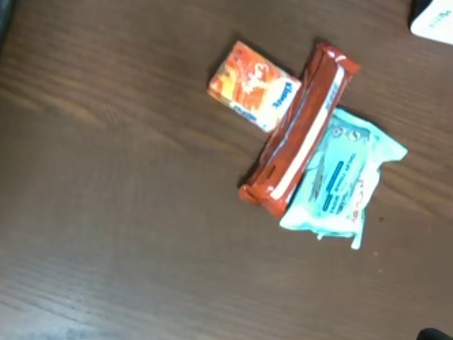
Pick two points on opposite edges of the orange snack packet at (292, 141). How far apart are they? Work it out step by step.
Real span ≈ 17.2 cm
Opposite edges: (260, 203), (340, 51)
Span in pixels = √((340 − 260)² + (203 − 51)²) = 172 px
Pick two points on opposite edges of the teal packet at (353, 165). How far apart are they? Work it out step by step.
Real span ≈ 11.8 cm
Opposite edges: (319, 237), (373, 125)
Span in pixels = √((373 − 319)² + (237 − 125)²) = 124 px
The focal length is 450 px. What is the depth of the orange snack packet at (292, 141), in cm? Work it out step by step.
Depth = focal length × real span ÷ span in pixels = 450 × 17.2 ÷ 172 = 45.0 cm
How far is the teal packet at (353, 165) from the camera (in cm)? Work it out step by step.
Depth = focal length × real span ÷ span in pixels = 450 × 11.8 ÷ 124 = 42.8 cm
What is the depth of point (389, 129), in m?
0.46
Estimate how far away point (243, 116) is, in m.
0.44
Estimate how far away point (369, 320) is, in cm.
44.5
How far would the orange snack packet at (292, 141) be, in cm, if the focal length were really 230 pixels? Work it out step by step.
Depth = focal length × real span ÷ span in pixels = 230 × 17.2 ÷ 172 = 23.0 cm
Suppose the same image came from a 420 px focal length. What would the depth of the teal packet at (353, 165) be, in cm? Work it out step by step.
Depth = focal length × real span ÷ span in pixels = 420 × 11.8 ÷ 124 = 40.0 cm
